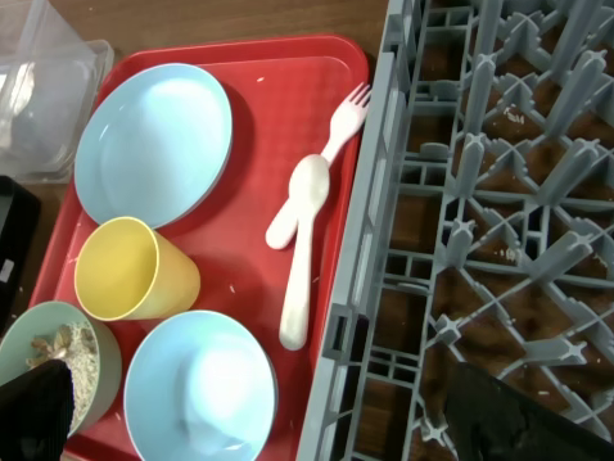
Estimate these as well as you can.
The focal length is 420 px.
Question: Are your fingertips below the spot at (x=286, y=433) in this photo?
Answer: No.

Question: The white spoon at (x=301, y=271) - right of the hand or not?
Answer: Yes

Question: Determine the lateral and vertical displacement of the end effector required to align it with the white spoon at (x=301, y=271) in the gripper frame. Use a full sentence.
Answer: In gripper coordinates, pointing the fingers straight at the white spoon at (x=301, y=271) calls for a shift of 3.3 cm right and 9.7 cm down.

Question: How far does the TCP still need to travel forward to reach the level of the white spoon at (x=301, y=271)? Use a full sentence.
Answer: The fingertips would draw even with the white spoon at (x=301, y=271) after a forward move of 21.6 cm.

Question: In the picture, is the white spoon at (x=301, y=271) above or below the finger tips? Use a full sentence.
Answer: The white spoon at (x=301, y=271) appears above the finger tips in the picture.

